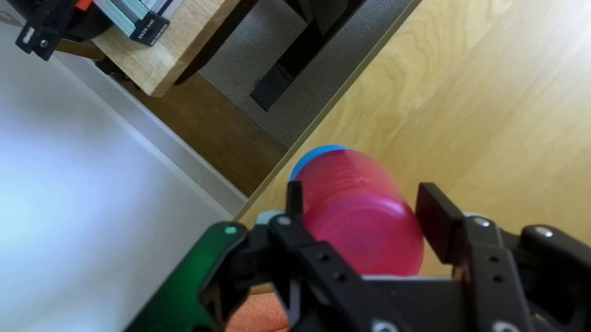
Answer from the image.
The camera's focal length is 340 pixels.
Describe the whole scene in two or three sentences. A black gripper holds a pinkish-red cup near the edge of a light wooden surface. A smooth white surface fills the left side, and a gap shows a darker wood floor and grey carpet below. Part of another wooden surface with some dark and metallic equipment on it is at the top left.
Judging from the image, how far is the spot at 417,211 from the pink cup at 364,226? about 3.1 centimeters
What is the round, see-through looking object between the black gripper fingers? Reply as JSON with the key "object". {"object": "cup"}
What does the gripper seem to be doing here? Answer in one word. Grasping
